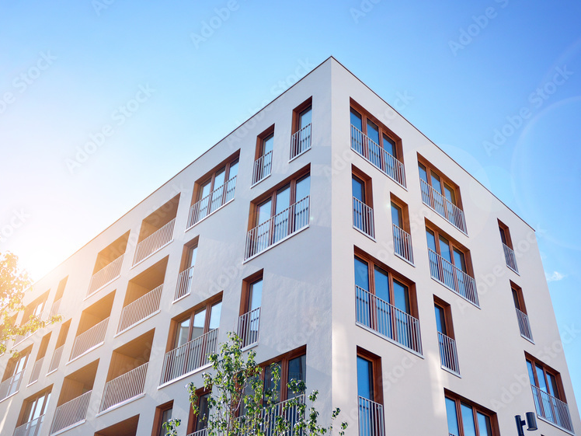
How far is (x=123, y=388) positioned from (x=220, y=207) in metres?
7.51

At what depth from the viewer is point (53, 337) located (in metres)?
27.4

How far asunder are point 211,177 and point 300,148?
18.8 ft

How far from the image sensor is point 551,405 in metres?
20.1

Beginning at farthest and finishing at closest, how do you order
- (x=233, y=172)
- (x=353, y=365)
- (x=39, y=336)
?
(x=39, y=336) → (x=233, y=172) → (x=353, y=365)

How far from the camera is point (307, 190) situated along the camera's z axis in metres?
17.6

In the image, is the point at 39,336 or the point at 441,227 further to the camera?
the point at 39,336

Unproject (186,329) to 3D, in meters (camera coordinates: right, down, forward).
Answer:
(-3.59, 3.86, 19.44)

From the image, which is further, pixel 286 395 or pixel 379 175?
pixel 379 175

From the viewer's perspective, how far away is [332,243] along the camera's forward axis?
1518 cm

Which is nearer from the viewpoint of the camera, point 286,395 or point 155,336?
point 286,395

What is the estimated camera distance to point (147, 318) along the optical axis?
21.4 m

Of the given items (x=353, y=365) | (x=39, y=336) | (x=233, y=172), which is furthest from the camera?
(x=39, y=336)

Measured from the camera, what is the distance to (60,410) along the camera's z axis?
920 inches

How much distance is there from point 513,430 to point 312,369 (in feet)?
26.7

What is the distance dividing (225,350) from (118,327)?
11878mm

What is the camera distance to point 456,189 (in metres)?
22.9

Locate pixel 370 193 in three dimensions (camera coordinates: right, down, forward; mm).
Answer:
(2571, -804, 17779)

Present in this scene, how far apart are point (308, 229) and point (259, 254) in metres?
2.14

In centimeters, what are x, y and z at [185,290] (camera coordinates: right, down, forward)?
(-387, 266, 2061)

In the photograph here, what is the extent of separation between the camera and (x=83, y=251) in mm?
29867

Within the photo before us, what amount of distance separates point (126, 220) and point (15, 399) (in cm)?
987

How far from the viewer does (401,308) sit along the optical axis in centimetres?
1667
